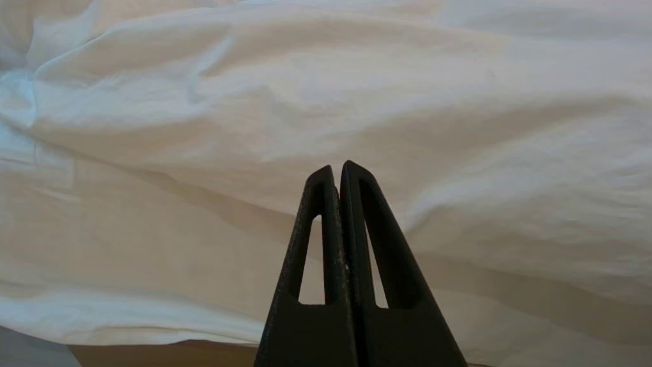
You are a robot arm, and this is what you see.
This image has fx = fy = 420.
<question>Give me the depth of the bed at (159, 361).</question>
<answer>I'd say 66.3 centimetres.</answer>
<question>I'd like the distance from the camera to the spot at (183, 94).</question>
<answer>I'd say 33.4 centimetres.</answer>
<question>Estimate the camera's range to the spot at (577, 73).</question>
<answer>Looks like 32.2 centimetres.</answer>
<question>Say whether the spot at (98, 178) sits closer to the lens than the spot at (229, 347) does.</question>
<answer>yes</answer>
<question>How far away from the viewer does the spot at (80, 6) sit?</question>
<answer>Estimated at 36.2 centimetres.</answer>
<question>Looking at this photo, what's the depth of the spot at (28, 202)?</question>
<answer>Roughly 44.0 centimetres from the viewpoint.</answer>
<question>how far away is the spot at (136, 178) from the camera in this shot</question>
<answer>Its depth is about 39.8 centimetres.</answer>
